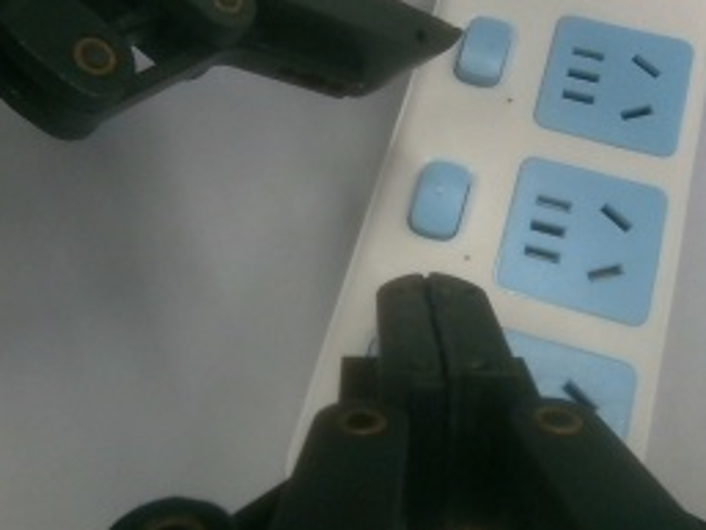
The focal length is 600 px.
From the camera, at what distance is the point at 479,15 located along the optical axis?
153 mm

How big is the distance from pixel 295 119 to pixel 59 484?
117 mm

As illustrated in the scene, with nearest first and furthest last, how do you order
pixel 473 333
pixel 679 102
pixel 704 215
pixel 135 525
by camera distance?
pixel 135 525 → pixel 473 333 → pixel 679 102 → pixel 704 215

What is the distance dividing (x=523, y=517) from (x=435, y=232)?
0.252ft

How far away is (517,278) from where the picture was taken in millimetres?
130

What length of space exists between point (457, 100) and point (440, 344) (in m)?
0.080

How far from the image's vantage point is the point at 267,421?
152mm

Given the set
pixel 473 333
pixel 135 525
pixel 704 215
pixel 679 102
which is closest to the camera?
pixel 135 525

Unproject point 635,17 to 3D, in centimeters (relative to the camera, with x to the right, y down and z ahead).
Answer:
(7.2, -6.3, 15.0)

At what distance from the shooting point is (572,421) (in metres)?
0.070

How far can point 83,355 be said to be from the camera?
159mm

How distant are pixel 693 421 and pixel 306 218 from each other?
0.375 ft

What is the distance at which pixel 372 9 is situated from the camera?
12.1 centimetres

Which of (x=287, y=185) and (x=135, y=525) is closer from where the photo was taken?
(x=135, y=525)

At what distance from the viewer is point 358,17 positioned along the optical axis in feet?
0.390

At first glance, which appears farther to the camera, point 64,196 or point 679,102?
point 64,196

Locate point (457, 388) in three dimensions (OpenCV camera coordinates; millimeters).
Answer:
(14, 16, 77)

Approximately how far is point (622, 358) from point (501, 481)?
62 millimetres

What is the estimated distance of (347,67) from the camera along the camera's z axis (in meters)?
0.127

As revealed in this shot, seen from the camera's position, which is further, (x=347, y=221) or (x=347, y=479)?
(x=347, y=221)

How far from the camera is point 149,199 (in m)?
0.173

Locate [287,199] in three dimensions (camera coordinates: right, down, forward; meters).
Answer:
(-0.018, -0.019, 0.171)

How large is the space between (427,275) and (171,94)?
10.3cm
